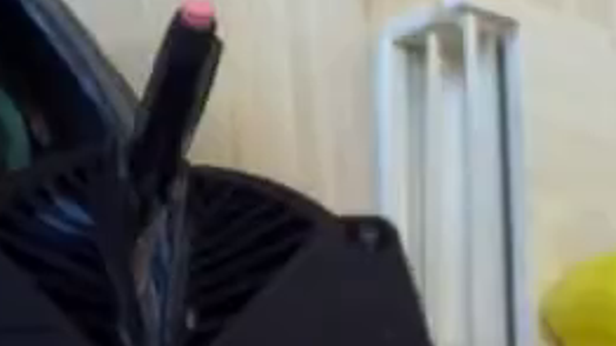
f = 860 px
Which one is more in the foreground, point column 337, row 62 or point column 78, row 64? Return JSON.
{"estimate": "point column 78, row 64"}

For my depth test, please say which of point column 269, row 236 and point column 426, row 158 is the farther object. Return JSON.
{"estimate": "point column 426, row 158"}

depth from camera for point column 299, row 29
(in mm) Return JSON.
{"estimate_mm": 431}

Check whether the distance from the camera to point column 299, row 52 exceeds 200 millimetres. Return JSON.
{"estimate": true}

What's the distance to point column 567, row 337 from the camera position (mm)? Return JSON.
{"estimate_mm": 376}

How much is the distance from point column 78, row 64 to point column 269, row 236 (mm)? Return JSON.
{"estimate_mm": 147}

